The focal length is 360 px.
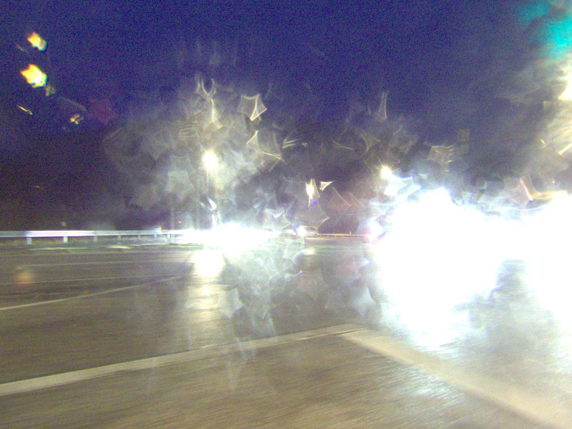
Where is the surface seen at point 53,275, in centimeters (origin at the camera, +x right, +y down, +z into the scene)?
(-534, 134, 805)

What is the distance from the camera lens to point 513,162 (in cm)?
1709

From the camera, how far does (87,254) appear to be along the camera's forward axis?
39.9ft

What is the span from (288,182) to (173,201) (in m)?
8.56

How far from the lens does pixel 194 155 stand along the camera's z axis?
732 inches

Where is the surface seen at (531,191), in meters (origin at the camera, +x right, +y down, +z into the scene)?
(10.99, -0.98, 16.90)

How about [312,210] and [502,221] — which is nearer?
[502,221]

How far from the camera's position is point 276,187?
2442 centimetres

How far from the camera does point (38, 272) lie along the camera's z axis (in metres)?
8.44

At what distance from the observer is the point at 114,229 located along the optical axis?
23.6m

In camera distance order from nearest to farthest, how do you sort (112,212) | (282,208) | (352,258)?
(352,258)
(282,208)
(112,212)

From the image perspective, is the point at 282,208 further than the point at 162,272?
Yes

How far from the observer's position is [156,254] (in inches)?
511

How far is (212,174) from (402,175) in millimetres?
20466

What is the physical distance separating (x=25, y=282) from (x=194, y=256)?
602 centimetres

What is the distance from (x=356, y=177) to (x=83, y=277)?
29.2 m

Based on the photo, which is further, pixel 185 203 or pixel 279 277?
pixel 185 203

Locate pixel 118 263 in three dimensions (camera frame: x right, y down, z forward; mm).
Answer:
(-4961, 1379, 10458)

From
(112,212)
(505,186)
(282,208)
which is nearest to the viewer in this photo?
(505,186)

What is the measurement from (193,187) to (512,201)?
15274 mm

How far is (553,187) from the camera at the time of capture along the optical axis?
53.6ft

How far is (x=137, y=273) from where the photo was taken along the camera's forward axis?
8.80 m

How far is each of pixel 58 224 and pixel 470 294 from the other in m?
24.5
